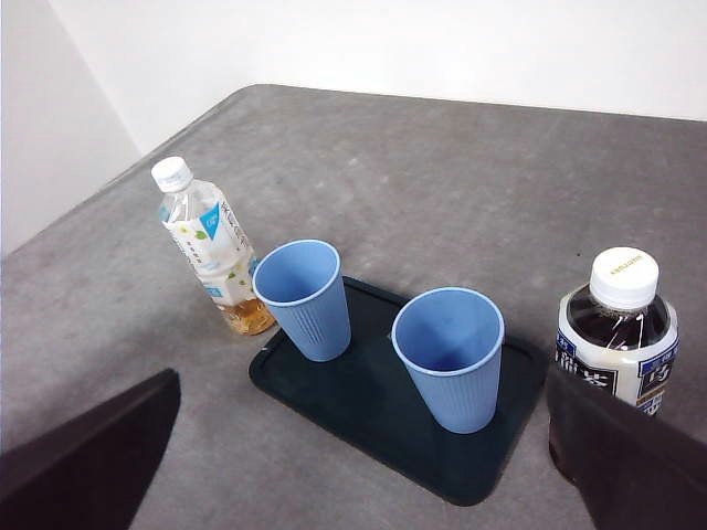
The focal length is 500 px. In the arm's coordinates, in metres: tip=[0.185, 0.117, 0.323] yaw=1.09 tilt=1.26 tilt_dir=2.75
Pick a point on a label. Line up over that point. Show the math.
Label: at (212, 240)
Spot straight below the gripper: below the picture
Error right in the picture ≈ -0.175 m
Error up in the picture ≈ 0.280 m
Picture right, in the arm's axes = (cos(yaw), sin(yaw)) = (cos(1.09), sin(1.09)) = (0.462, 0.887)
Picture up, in the arm's axes = (-sin(yaw), cos(yaw)) = (-0.887, 0.462)
Move = error right * picture right + error up * picture up = -0.175 * (0.462, 0.887) + 0.280 * (-0.887, 0.462) = (-0.329, -0.026) m
Target = tip + move = (0.185, 0.117) + (-0.329, -0.026) = (-0.144, 0.091) m
Length of the move = sqrt((-0.329)^2 + (-0.026)^2) = 0.330 m
Lined up before moving (within 0.02 m)? 0.330 >= 0.02, so no
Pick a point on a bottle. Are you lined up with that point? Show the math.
Bottle: at (197, 215)
Spot straight below the gripper: below the picture
Error right in the picture ≈ -0.177 m
Error up in the picture ≈ 0.280 m
Picture right, in the arm's axes = (cos(yaw), sin(yaw)) = (cos(1.09), sin(1.09)) = (0.462, 0.887)
Picture up, in the arm's axes = (-sin(yaw), cos(yaw)) = (-0.887, 0.462)
Move = error right * picture right + error up * picture up = -0.177 * (0.462, 0.887) + 0.280 * (-0.887, 0.462) = (-0.330, -0.028) m
Target = tip + move = (0.185, 0.117) + (-0.330, -0.028) = (-0.145, 0.089) m
Length of the move = sqrt((-0.330)^2 + (-0.028)^2) = 0.331 m
Lined up (within 0.02 m)? 0.331 >= 0.02, so no
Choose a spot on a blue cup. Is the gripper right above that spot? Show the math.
Blue cup: at (447, 331)
Spot straight below the gripper: below the picture
Error right in the picture ≈ 0.014 m
Error up in the picture ≈ 0.200 m
Picture right, in the arm's axes = (cos(yaw), sin(yaw)) = (cos(1.09), sin(1.09)) = (0.462, 0.887)
Picture up, in the arm's axes = (-sin(yaw), cos(yaw)) = (-0.887, 0.462)
Move = error right * picture right + error up * picture up = 0.014 * (0.462, 0.887) + 0.200 * (-0.887, 0.462) = (-0.171, 0.105) m
Target = tip + move = (0.185, 0.117) + (-0.171, 0.105) = (0.014, 0.222) m
Length of the move = sqrt((-0.171)^2 + 0.105^2) = 0.201 m
Lined up (within 0.02 m)? 0.201 >= 0.02, so no
